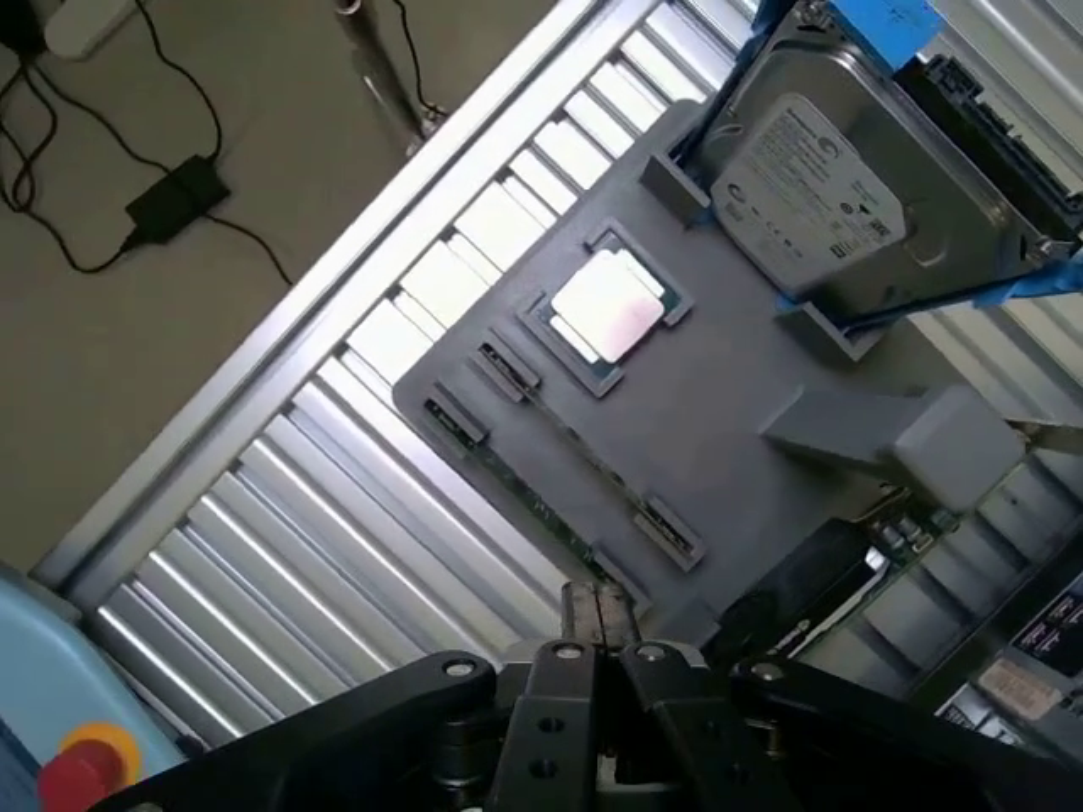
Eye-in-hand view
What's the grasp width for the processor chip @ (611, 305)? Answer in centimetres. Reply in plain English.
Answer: The breadth of the processor chip @ (611, 305) is about 5 centimetres.
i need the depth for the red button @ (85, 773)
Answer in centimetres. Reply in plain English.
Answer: The distance between the lens and the red button @ (85, 773) is 28 centimetres.
